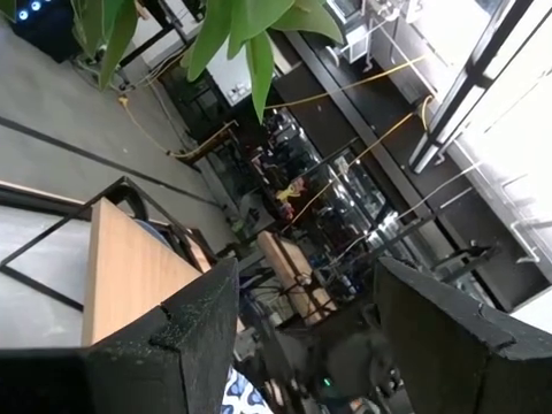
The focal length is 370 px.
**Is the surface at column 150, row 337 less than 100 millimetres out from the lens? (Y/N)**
Y

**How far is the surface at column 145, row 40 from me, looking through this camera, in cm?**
around 503.9 centimetres

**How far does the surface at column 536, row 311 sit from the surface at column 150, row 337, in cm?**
around 519.6 centimetres

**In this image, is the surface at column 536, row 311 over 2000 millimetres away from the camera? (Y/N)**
Y

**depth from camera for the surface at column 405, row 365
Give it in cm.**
around 8.6 centimetres

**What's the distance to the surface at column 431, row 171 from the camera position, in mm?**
around 4554 millimetres

